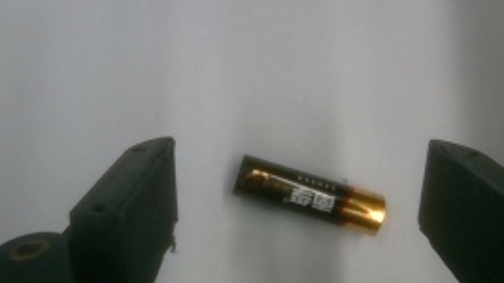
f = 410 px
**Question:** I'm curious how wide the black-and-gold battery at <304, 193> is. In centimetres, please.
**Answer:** 1.2 cm.

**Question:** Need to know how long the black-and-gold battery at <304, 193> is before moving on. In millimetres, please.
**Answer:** 49 mm.

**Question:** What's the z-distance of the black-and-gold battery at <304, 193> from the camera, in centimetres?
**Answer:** 12.9 cm.

